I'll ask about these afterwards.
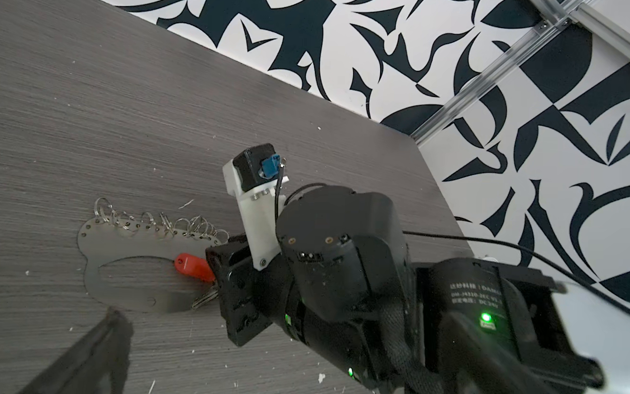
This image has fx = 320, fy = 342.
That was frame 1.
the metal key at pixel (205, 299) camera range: 343 mm
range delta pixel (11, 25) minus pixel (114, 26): -106 mm
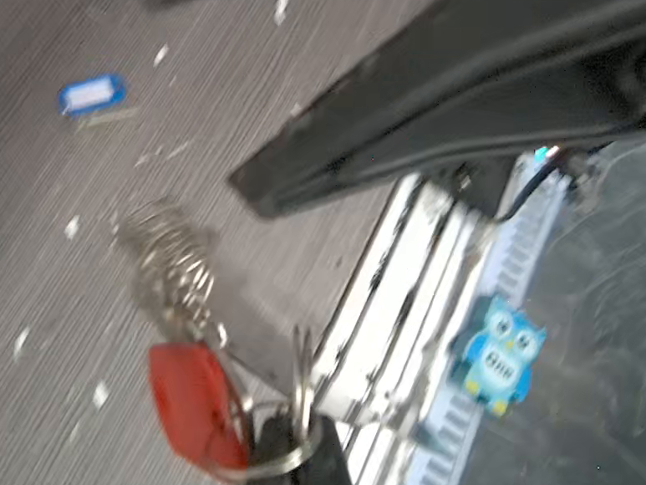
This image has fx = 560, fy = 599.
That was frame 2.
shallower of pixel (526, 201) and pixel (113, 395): pixel (113, 395)
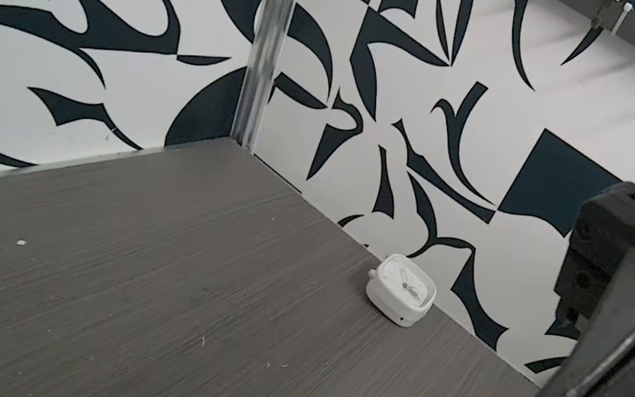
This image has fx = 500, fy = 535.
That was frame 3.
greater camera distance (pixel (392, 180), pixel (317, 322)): pixel (392, 180)
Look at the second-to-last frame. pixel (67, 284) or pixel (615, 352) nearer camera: pixel (67, 284)
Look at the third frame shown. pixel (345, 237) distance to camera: 828 mm
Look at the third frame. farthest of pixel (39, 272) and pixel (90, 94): pixel (90, 94)
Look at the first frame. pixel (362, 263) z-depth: 181 mm
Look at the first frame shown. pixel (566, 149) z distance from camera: 747 mm
